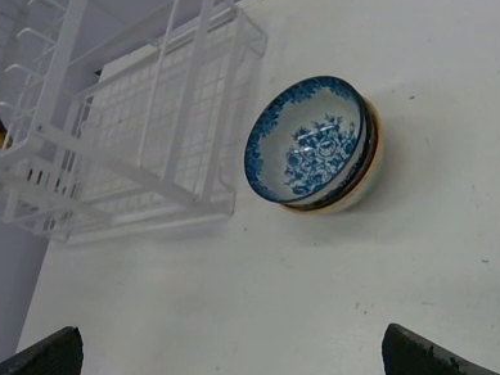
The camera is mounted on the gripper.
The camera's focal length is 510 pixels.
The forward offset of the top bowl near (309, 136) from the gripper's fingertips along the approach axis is 0.31 metres.
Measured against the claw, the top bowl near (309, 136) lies right.
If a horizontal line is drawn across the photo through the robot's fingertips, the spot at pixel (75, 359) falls below it.
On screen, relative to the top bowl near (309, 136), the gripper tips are lower.
